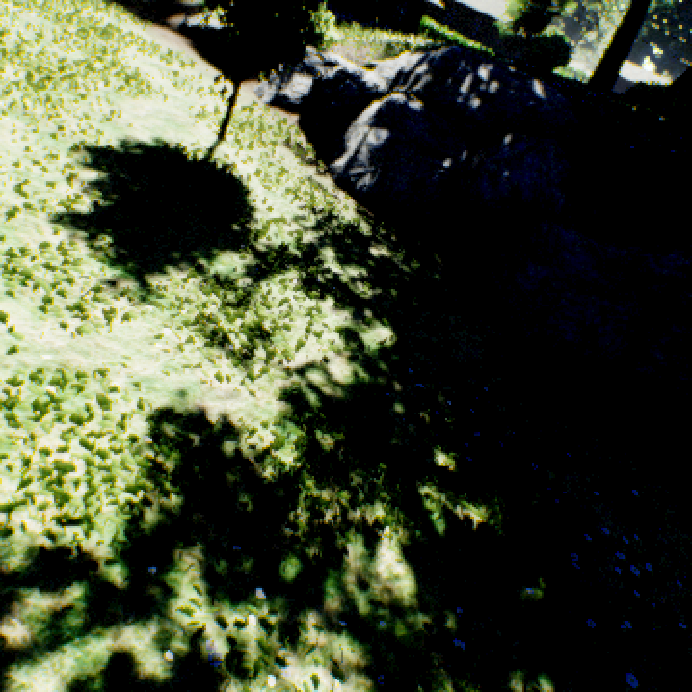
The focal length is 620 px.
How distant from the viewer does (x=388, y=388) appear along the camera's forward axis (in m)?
7.22

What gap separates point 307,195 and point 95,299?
5523 mm

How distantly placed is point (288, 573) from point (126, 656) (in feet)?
4.53

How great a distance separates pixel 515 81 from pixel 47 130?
987 centimetres

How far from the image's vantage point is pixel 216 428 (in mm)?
5599

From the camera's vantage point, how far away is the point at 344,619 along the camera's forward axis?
467 centimetres

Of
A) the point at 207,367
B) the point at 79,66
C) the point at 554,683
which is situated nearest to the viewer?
the point at 554,683

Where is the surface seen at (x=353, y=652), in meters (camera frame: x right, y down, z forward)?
(0.04, 2.09, 4.51)

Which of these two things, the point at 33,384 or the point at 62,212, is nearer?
the point at 33,384

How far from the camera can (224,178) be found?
32.6 ft

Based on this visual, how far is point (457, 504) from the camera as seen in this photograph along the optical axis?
615 centimetres

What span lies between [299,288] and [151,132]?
4.71 m

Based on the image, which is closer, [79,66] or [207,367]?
[207,367]

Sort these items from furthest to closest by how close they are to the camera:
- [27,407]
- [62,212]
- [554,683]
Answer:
[62,212] → [554,683] → [27,407]

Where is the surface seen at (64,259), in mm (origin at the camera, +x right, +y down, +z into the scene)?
(-3000, -941, 6410)

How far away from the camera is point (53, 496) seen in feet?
13.7

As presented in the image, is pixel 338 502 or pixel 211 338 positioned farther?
pixel 211 338

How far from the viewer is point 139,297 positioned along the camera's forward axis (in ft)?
21.5

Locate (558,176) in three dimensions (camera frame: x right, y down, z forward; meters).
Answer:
(3.95, -3.21, 11.38)

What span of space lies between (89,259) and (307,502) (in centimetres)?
367

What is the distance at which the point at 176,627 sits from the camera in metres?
3.97

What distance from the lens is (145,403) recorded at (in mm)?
5421

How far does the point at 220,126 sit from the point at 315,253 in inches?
181
